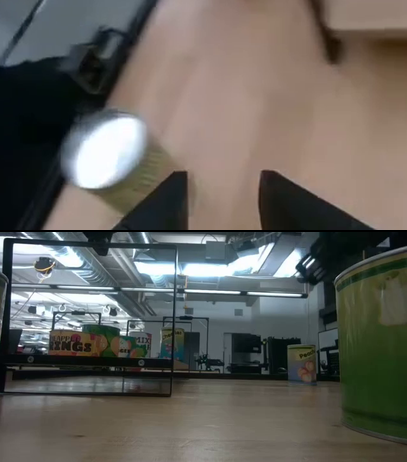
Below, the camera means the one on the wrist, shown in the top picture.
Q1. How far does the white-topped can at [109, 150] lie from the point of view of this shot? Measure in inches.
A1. 11.1

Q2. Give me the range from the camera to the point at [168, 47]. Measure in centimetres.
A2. 46.6

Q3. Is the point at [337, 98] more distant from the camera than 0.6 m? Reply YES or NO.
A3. NO.

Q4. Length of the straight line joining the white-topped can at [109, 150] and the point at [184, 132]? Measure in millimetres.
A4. 119

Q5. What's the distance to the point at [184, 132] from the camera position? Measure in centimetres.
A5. 38.9

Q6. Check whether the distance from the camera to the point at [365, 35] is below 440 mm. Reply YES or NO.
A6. YES.

